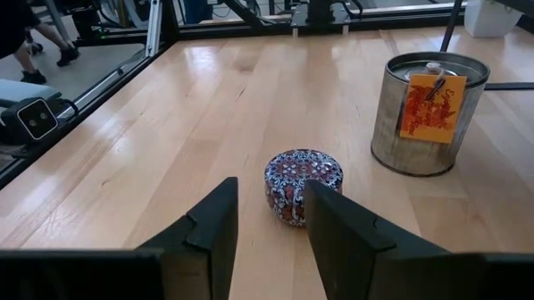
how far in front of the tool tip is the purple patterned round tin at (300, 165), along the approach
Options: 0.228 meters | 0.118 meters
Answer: 0.118 meters
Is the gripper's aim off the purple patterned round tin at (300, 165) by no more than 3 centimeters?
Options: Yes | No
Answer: No
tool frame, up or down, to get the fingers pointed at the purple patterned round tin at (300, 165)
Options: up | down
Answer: down
